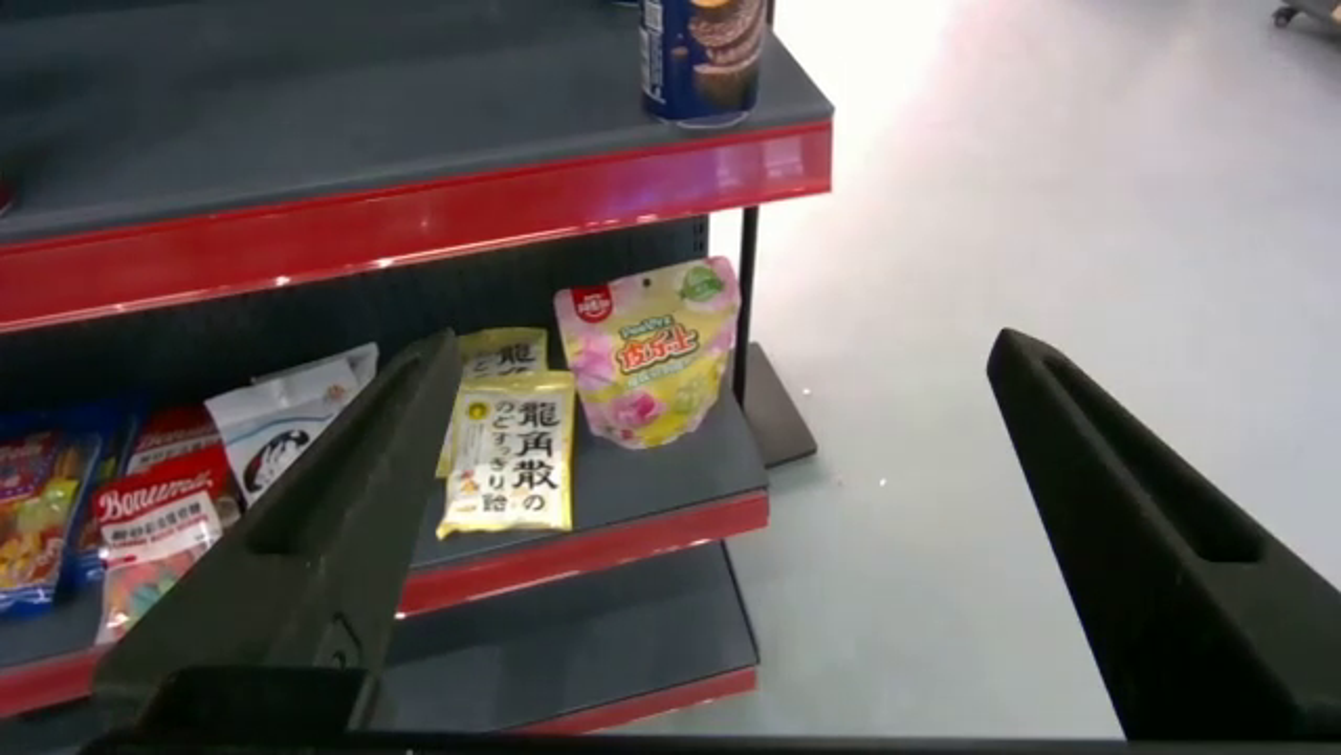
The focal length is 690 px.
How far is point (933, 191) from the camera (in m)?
1.894
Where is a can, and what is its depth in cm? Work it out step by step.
Position in the image: (705, 34)
Edges: (642, 63), (759, 63)
Apparent size = 759 - 642 = 117 px
Real size ≈ 6.3 cm
Distance = focal length * real size / apparent size = 690 * 6.3 / 117 = 37.2 cm
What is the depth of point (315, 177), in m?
0.355
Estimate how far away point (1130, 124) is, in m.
2.065
